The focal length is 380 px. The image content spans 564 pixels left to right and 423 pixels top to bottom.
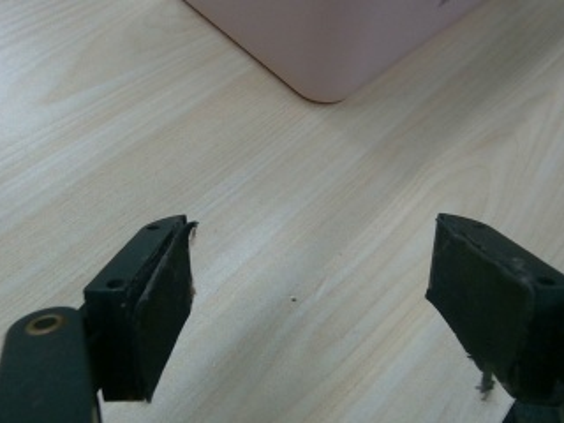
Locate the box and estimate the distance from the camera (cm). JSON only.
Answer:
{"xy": [332, 44], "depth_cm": 16.7}

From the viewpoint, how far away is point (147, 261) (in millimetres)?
77

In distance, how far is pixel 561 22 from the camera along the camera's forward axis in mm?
254

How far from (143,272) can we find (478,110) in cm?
20.3

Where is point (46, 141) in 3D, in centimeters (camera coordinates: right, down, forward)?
(-11.2, -3.3, 18.1)

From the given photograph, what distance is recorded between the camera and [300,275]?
0.158m

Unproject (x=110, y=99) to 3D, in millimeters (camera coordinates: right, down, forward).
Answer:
(-88, -58, 196)

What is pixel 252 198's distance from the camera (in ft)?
0.570

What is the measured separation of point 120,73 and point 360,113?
131 millimetres

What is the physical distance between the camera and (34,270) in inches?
5.95

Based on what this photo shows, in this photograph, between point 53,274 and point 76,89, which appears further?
point 76,89

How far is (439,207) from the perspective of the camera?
178mm

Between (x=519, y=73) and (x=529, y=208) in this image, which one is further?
(x=519, y=73)

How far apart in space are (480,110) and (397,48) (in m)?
0.058

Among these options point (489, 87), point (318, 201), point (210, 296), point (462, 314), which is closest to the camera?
point (462, 314)

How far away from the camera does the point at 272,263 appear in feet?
0.523

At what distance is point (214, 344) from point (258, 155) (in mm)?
88

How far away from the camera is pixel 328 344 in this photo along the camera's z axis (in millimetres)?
145
